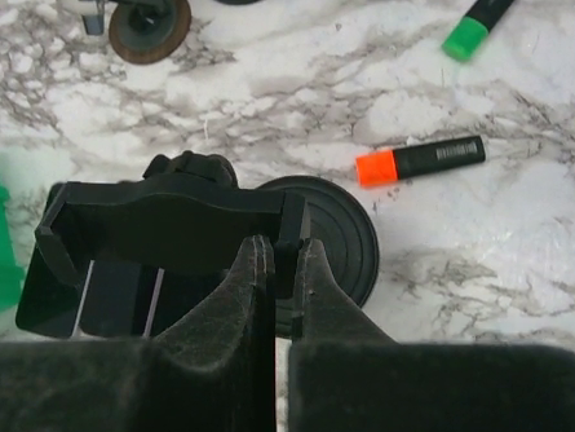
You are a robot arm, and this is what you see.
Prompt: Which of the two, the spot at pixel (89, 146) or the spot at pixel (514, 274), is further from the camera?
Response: the spot at pixel (89, 146)

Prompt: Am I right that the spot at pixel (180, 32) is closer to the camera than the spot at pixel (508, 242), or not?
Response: no

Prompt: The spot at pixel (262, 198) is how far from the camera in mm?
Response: 147 mm

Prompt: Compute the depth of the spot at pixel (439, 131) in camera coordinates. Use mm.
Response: 427 mm

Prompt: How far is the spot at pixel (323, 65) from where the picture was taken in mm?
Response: 467 mm

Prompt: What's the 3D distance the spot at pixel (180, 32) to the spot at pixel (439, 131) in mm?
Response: 280 mm

